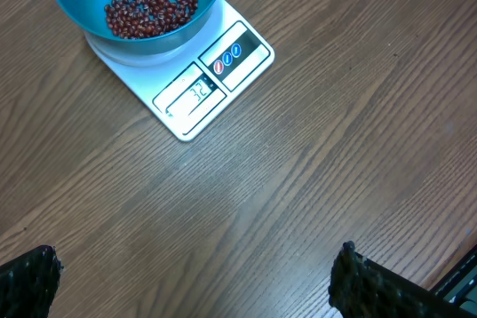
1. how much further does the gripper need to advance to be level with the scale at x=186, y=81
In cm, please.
About 26.4 cm, forward only.
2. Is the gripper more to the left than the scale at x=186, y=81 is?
No.
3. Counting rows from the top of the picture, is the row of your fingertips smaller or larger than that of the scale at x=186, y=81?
The row number is larger for the fingertips.
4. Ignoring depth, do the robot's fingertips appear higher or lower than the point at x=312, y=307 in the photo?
In the photo, the robot's fingertips appear higher than the point at x=312, y=307.
